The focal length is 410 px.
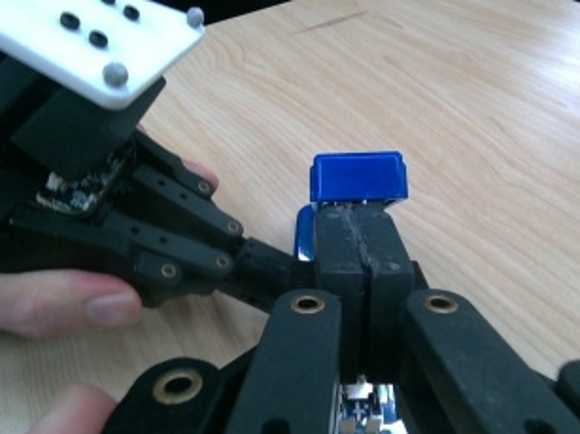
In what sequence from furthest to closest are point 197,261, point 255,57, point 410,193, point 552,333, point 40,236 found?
1. point 255,57
2. point 410,193
3. point 552,333
4. point 197,261
5. point 40,236

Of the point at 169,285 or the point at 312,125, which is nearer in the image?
the point at 169,285

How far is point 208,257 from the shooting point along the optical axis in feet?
0.515

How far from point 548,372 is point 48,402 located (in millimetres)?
220

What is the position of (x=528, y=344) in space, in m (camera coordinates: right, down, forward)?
(0.110, 0.059, 0.182)

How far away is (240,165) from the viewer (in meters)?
0.281

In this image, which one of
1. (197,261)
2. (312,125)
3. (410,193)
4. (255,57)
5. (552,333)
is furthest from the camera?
(255,57)

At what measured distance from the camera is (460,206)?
241 mm

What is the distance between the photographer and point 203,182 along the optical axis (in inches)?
7.08

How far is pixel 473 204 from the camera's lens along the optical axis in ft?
0.791

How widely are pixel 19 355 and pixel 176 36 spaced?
0.169 metres

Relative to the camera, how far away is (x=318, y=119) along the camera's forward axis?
309 millimetres

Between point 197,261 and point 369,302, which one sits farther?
point 197,261

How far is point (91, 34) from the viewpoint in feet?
0.338

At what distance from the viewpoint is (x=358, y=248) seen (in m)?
0.087

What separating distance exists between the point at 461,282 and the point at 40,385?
20.6 centimetres

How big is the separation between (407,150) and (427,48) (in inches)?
6.04

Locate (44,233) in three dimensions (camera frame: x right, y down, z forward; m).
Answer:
(-0.073, 0.005, 0.127)

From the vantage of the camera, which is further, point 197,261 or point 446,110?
point 446,110

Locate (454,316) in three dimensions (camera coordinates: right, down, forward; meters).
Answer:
(0.028, 0.017, 0.067)

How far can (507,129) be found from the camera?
287 millimetres

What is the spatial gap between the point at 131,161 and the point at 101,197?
2.5cm
